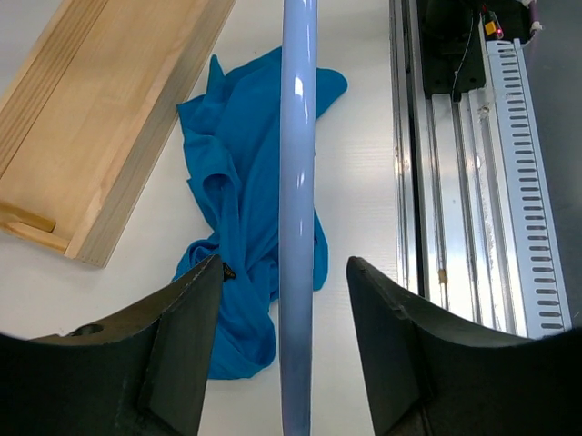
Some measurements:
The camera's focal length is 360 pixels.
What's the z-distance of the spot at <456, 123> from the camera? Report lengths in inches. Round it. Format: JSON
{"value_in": 17}

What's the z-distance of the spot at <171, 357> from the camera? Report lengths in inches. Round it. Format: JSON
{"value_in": 3}

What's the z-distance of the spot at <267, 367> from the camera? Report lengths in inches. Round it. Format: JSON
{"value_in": 15}

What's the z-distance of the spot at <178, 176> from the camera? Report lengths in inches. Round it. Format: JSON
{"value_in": 18}

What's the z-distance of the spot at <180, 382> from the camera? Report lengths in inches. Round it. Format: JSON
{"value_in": 4}

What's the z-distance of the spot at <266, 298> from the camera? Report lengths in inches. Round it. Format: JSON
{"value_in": 14}

